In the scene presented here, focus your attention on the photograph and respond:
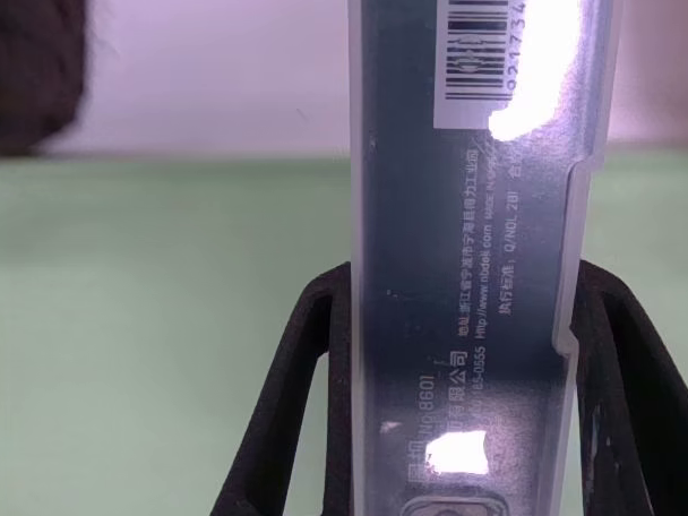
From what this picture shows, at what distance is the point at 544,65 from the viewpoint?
3.61 inches

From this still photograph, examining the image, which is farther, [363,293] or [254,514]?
[363,293]

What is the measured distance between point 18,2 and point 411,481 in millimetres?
216

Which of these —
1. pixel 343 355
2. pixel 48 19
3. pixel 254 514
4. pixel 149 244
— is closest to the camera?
pixel 254 514

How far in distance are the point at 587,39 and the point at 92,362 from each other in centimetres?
25.9

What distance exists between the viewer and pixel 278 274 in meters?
0.282

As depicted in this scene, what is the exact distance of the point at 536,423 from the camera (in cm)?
10.7

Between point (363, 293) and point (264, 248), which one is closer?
point (363, 293)

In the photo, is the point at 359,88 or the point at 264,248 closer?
the point at 359,88

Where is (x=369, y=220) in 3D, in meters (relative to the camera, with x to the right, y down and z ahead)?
(0.004, -0.005, 0.101)

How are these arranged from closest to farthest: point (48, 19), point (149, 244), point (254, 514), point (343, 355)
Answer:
point (254, 514), point (343, 355), point (48, 19), point (149, 244)

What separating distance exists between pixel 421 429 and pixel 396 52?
5.4 centimetres

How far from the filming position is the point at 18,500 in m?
0.306

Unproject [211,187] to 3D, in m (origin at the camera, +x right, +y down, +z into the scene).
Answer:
(-0.051, -0.027, 0.294)

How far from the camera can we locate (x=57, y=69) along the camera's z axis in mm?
284

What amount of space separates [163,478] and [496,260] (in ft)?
0.739

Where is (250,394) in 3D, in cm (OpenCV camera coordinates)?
(-3.5, 5.2, 28.0)

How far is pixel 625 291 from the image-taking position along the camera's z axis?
4.04 inches

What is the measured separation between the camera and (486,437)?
0.108 metres

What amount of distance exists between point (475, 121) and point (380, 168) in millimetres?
14

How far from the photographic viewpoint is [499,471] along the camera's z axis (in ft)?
0.360

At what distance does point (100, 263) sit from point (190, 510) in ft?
0.348

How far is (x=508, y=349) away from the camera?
4.10 inches
